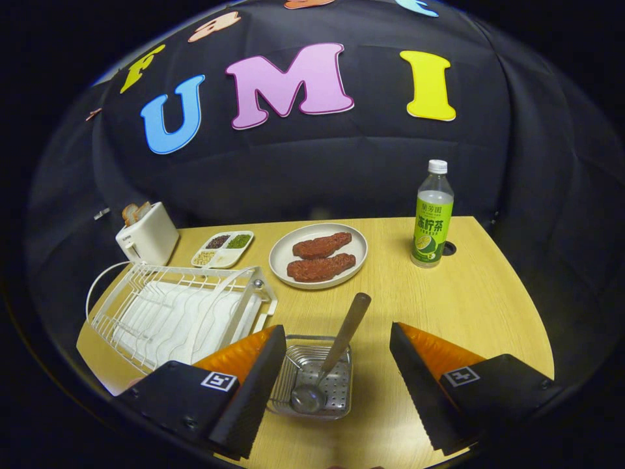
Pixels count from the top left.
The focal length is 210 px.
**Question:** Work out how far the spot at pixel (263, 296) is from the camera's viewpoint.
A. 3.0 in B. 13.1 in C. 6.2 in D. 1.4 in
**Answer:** B.

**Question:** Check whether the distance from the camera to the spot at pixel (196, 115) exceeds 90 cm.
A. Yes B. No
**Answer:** B.

